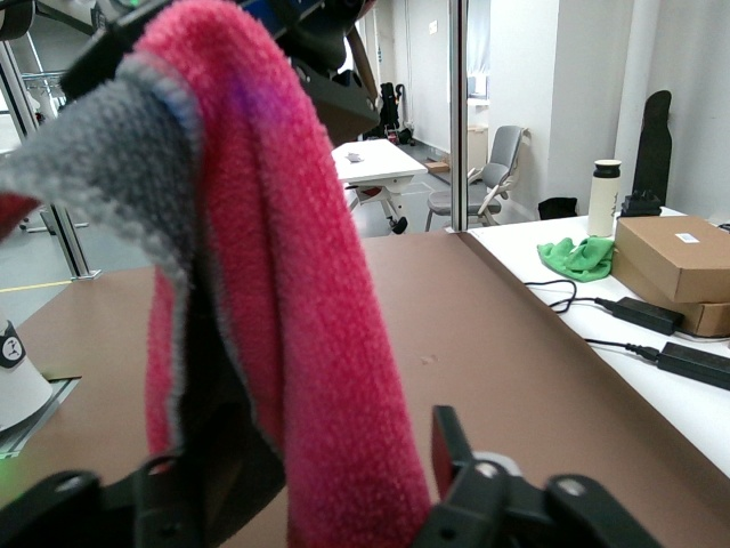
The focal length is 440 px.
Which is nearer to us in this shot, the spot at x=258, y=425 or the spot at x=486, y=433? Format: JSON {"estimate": "spot at x=258, y=425"}
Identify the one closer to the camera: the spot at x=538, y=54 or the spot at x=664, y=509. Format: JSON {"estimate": "spot at x=664, y=509"}
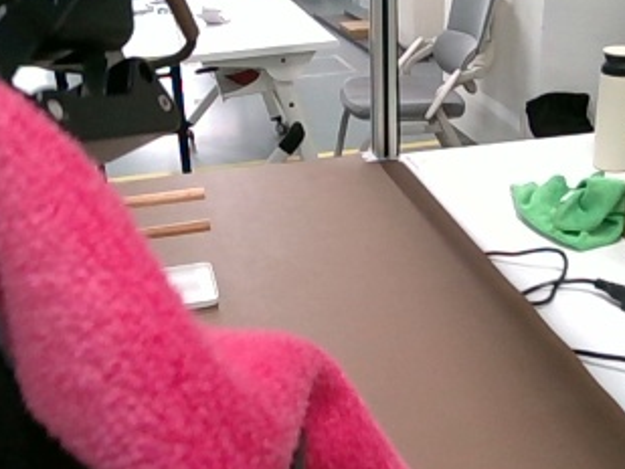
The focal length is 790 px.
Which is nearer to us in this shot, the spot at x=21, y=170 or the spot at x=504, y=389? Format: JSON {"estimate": "spot at x=21, y=170"}
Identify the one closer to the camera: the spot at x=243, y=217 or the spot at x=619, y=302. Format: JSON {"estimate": "spot at x=619, y=302"}
